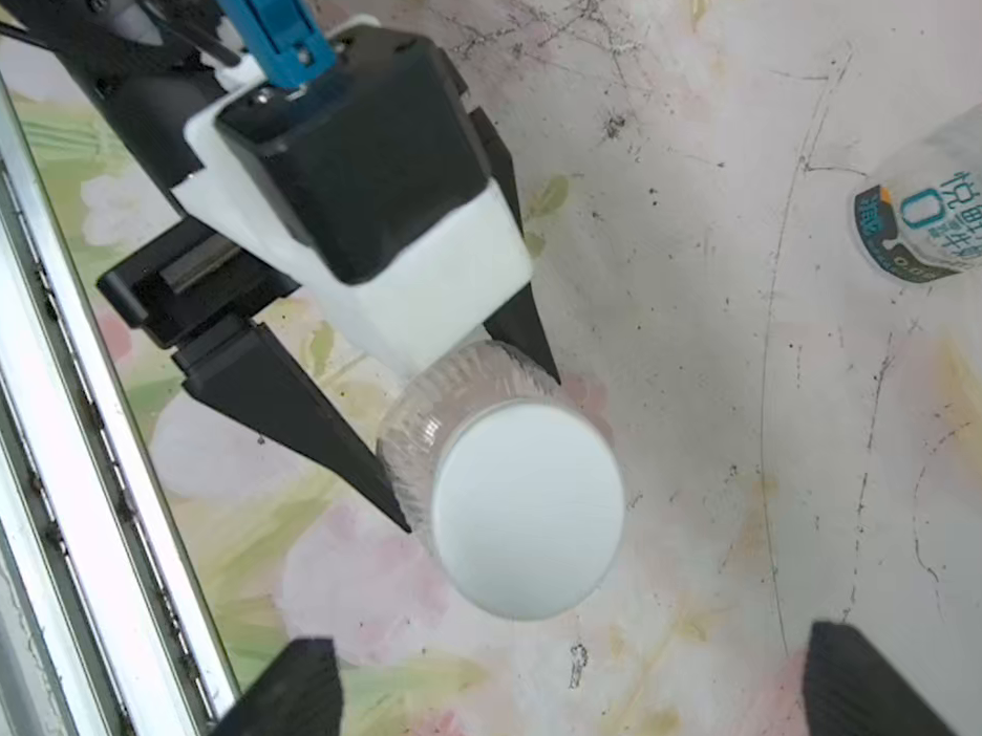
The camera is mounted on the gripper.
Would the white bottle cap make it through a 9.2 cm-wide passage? Yes
